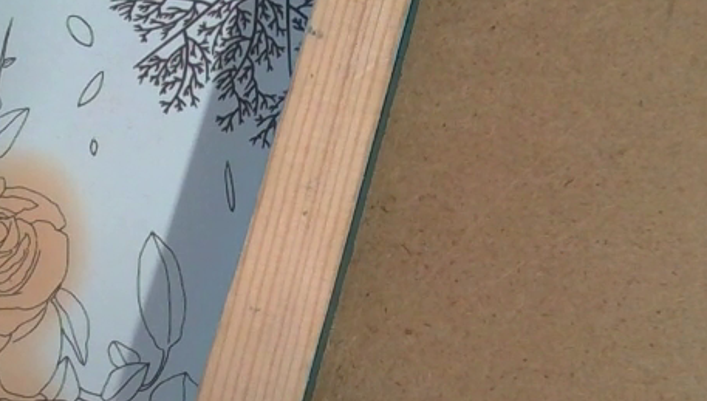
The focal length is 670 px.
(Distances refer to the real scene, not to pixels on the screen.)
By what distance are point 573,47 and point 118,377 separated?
0.094 meters

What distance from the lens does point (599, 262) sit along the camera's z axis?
0.110 meters

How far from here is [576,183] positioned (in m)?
0.113

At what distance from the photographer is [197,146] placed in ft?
0.393

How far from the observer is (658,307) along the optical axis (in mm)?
109

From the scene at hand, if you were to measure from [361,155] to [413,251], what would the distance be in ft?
0.067

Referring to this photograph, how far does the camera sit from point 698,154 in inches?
4.53

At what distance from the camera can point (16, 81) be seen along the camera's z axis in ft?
0.396

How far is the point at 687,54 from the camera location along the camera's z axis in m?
0.119

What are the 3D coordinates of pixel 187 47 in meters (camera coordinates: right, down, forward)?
(-0.031, -0.028, 0.124)

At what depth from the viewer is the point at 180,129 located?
12.0 cm

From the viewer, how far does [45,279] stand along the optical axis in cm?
11.2

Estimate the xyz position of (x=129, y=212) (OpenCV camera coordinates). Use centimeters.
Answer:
(-4.0, 0.2, 11.6)

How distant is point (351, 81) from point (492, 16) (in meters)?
0.032

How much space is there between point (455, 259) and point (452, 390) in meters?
0.021

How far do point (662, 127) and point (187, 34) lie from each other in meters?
0.083

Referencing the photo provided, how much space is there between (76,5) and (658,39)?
10.3cm

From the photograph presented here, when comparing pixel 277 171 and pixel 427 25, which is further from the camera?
pixel 427 25

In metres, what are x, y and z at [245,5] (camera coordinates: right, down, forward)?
(-0.021, -0.036, 0.127)

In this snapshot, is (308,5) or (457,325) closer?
(457,325)
